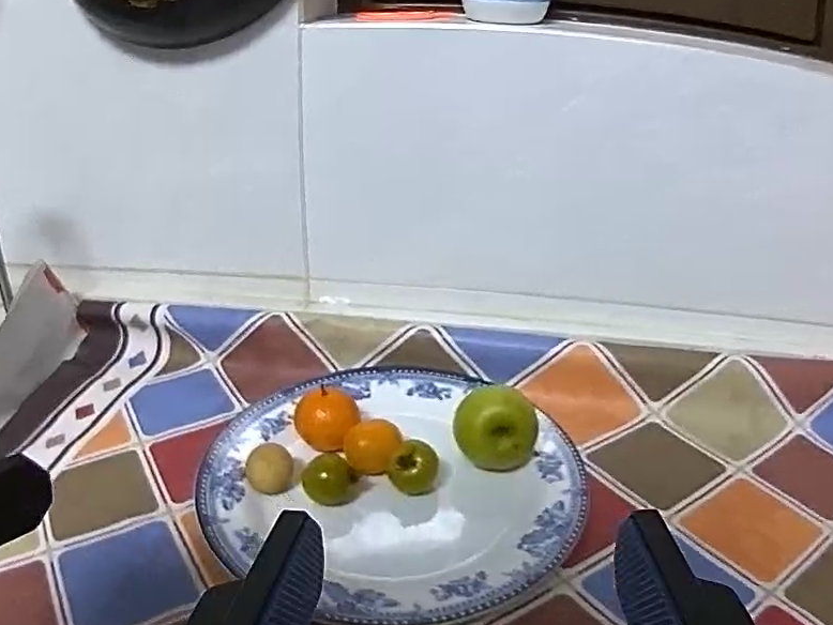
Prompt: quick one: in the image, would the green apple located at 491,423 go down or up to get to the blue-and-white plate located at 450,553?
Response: Down.

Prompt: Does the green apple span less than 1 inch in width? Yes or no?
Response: No.

